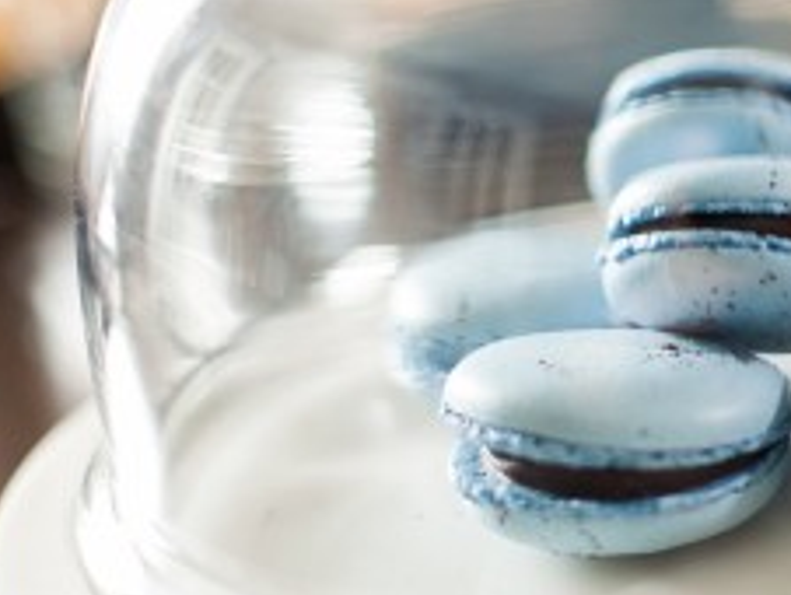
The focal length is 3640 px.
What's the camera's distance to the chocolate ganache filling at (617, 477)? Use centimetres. 48.7 cm.
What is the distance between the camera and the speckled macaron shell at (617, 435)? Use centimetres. 48.5 cm.
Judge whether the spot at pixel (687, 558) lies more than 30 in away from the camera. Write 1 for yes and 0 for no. 0
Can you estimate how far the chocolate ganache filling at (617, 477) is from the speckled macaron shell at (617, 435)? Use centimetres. 0.6 cm.
